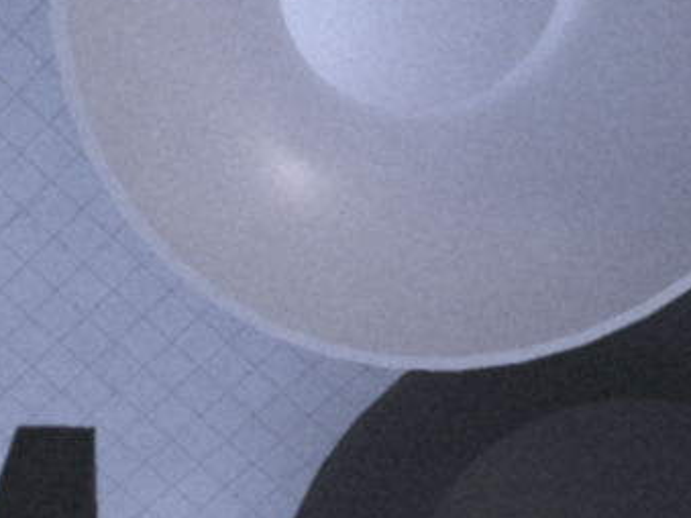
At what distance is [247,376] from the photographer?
270mm

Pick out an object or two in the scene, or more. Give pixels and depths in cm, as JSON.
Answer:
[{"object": "plate", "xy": [602, 494], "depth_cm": 29.0}]

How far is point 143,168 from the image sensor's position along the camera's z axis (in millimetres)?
208

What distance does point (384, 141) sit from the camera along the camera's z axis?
0.245 metres

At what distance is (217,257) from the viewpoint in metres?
0.216

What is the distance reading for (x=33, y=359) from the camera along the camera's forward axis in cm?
26.0

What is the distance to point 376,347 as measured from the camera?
8.74 inches
